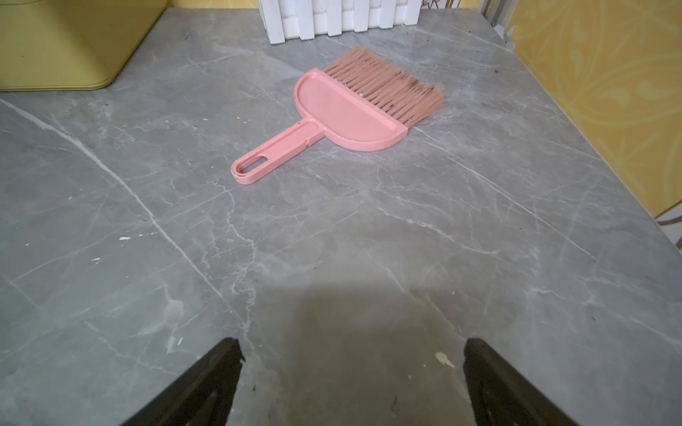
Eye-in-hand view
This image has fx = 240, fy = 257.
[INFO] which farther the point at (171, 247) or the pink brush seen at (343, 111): The pink brush seen at (343, 111).
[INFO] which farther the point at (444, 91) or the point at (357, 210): The point at (444, 91).
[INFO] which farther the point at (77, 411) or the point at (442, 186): The point at (442, 186).
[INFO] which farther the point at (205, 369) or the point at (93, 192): The point at (93, 192).
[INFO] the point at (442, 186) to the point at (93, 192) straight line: 26 centimeters.
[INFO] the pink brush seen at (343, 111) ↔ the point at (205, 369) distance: 21 centimeters.
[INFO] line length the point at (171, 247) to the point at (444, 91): 28 centimeters.
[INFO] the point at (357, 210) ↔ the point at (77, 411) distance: 18 centimeters.
